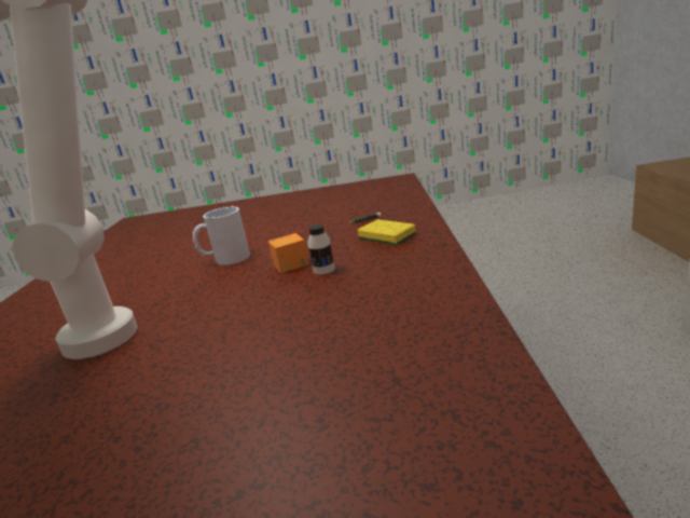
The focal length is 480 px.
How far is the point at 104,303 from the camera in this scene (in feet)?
2.637

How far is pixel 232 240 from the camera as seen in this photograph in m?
1.075

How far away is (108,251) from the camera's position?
1.339 meters

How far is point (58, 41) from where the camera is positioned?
65.0 cm

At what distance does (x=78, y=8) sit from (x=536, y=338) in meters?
2.115

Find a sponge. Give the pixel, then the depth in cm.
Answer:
[387,232], 105.1 cm

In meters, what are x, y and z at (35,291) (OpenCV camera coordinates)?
(-0.733, 0.078, 1.128)

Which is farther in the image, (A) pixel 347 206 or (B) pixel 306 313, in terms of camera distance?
(A) pixel 347 206

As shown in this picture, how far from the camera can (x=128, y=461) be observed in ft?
1.792

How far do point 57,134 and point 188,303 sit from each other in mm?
375

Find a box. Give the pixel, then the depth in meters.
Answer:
[288,253], 0.987 meters

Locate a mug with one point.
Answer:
(224, 235)

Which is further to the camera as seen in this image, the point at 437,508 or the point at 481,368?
the point at 481,368

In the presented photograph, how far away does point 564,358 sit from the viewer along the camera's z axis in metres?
2.043

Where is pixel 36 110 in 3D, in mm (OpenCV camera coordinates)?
(-431, -207, 666)

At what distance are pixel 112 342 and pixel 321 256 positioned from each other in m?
0.399

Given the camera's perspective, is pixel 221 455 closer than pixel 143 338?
Yes

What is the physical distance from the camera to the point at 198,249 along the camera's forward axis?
1084mm

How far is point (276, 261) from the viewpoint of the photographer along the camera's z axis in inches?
39.44

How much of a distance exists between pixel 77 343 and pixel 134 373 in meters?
0.132

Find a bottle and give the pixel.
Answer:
(320,249)
